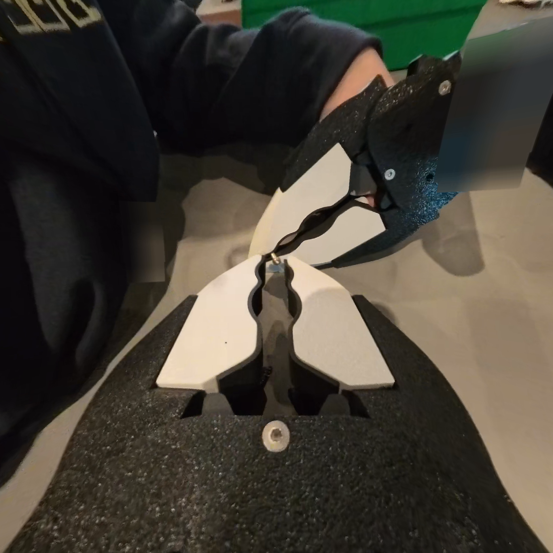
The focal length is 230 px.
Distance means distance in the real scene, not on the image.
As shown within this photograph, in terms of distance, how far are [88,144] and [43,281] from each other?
0.085 metres

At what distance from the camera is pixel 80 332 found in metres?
0.144

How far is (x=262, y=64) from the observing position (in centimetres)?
17.9

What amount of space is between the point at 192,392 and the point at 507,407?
16.7cm

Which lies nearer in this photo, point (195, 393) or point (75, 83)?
point (195, 393)

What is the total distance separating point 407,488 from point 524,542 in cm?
1.9

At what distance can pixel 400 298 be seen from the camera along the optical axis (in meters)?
0.163

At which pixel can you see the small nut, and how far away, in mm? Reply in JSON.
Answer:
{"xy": [275, 259], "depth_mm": 160}

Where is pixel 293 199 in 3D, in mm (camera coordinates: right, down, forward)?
(10, -47, 142)

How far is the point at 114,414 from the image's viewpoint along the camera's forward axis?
5.6cm

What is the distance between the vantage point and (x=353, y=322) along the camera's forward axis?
8.2 cm

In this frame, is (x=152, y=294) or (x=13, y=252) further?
(x=152, y=294)

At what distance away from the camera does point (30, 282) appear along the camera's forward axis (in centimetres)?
12.4

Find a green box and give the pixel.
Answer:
(359,24)

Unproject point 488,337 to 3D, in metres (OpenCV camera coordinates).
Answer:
(0.132, 0.038, 0.145)

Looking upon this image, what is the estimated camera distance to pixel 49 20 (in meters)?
0.137

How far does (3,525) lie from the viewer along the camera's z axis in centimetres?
12.5

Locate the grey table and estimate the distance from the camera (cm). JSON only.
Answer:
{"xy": [419, 299], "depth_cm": 16.2}

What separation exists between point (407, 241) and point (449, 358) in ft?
0.293

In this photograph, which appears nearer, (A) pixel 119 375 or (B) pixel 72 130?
(A) pixel 119 375
